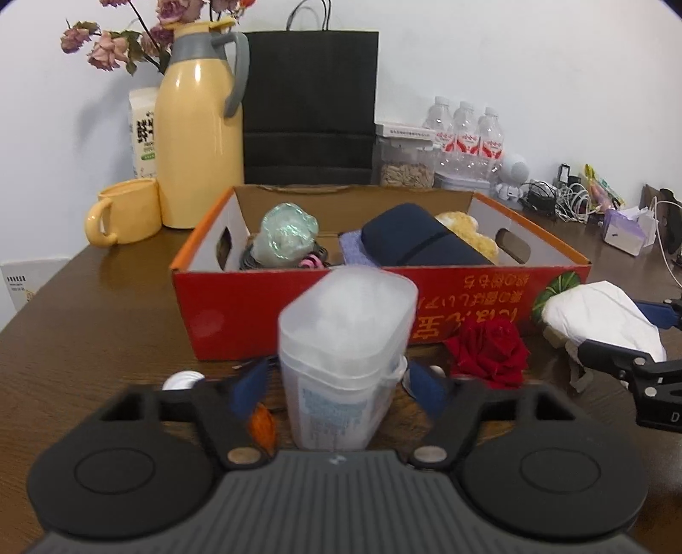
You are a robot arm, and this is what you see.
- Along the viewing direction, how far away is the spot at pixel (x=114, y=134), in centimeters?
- Around 53.6cm
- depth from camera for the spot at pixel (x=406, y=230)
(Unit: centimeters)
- Around 28.3cm
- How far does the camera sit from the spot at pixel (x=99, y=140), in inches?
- Around 21.0in
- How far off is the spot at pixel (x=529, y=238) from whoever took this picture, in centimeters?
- Around 30.1cm
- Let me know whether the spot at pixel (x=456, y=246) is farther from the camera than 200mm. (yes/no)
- Yes
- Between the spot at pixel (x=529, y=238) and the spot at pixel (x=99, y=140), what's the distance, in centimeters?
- Around 85.9cm
